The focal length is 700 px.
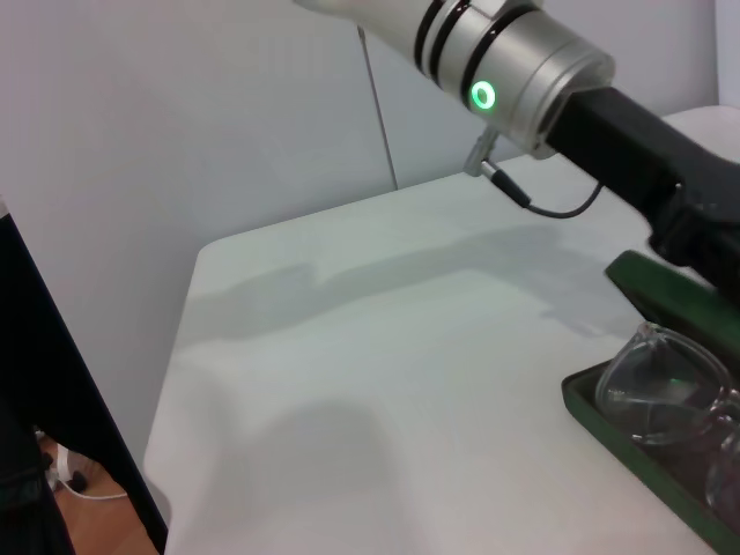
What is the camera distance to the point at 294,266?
2.138ft

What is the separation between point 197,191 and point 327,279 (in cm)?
20.4

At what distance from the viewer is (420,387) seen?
438 mm

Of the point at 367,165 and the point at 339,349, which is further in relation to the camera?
the point at 367,165

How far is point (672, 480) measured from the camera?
1.023 ft

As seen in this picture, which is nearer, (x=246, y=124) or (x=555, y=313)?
(x=555, y=313)

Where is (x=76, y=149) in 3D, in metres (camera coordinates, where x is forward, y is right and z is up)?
(0.683, -0.291, 0.126)

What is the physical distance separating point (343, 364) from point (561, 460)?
0.173 m

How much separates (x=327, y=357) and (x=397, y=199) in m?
0.307

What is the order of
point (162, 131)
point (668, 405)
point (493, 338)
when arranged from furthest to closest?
point (162, 131), point (493, 338), point (668, 405)

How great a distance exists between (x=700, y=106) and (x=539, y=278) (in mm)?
415

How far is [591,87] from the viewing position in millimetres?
359

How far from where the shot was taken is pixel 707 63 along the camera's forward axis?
2.565ft

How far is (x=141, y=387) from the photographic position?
801 mm

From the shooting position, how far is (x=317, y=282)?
611mm

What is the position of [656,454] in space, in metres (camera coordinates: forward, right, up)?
(0.328, 0.129, -0.082)

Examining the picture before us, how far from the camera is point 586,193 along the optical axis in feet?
2.196

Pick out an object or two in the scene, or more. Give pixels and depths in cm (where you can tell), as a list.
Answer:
- case (623, 434): 34.4 cm
- glasses (665, 382)
- lid (670, 294): 34.0 cm
